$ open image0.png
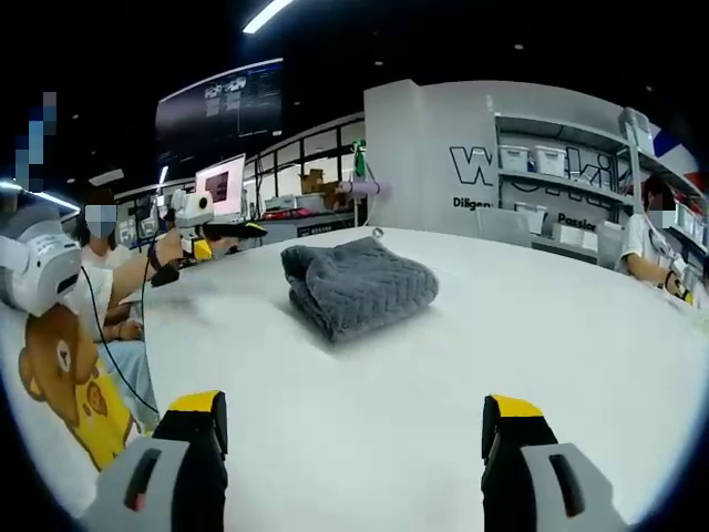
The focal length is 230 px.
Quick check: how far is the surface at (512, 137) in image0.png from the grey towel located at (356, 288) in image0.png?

I get 276 centimeters.

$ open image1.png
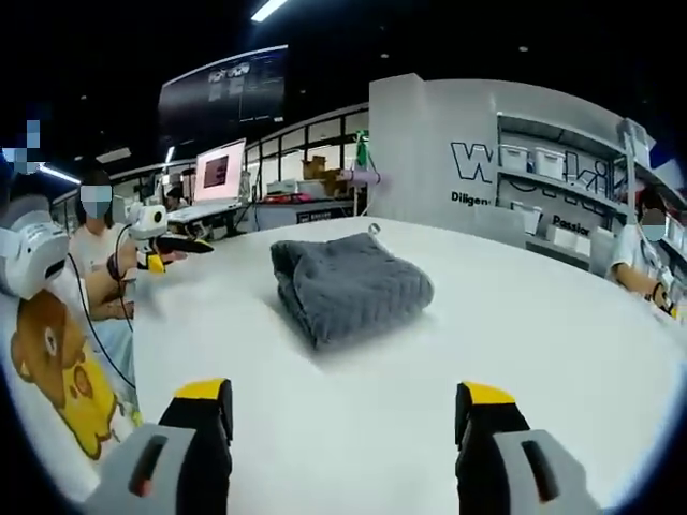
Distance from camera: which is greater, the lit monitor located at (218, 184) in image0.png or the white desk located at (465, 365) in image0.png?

The more distant is the lit monitor.

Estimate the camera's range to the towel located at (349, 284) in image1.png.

The depth is 27 centimeters.

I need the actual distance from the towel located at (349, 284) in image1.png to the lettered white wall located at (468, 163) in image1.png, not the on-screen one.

My estimate is 268 centimeters.

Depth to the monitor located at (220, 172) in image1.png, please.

The camera is 72 centimeters from the monitor located at (220, 172) in image1.png.

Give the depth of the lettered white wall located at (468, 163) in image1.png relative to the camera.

I'd say 211 centimeters.

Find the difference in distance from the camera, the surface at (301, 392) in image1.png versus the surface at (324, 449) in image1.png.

Roughly 6 centimeters.

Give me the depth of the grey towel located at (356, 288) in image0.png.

Depth: 28 centimeters.

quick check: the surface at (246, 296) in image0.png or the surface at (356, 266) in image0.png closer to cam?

That would be the surface at (356, 266) in image0.png.

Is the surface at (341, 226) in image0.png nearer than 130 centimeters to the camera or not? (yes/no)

No

